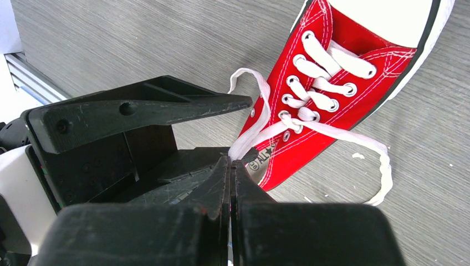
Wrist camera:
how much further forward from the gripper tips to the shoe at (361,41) It's 6 cm.
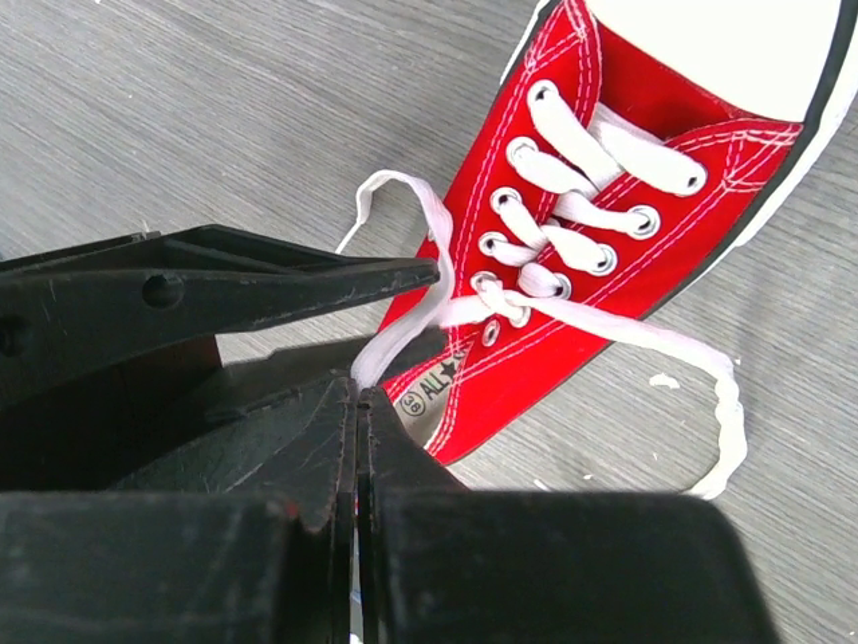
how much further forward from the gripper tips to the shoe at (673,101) It's 6 cm.
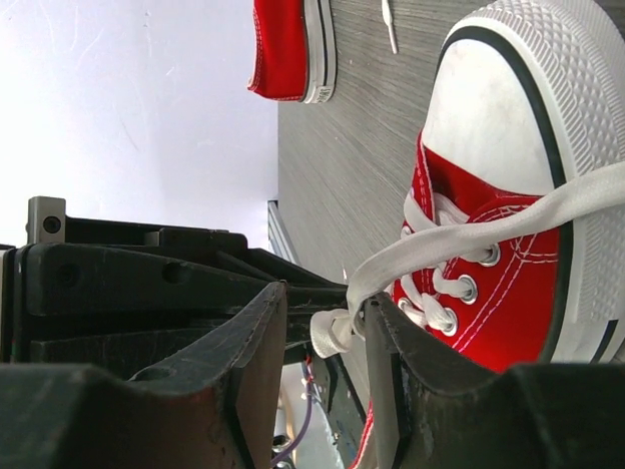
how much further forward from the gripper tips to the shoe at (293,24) It's 28 cm.
